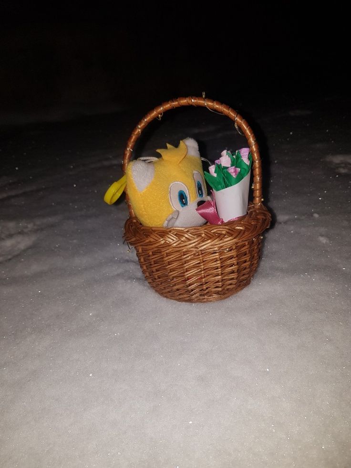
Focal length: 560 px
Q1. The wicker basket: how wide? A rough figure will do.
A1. Best guess: 147 millimeters.

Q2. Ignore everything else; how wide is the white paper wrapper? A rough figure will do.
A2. About 42 millimeters, judging by the image.

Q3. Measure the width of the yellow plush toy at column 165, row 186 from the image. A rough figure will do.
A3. 88 millimeters

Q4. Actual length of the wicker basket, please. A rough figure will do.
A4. About 220 millimeters, I think.

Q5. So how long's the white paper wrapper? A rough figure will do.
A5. 60 millimeters or so.

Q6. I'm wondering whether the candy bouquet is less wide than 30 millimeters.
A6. no

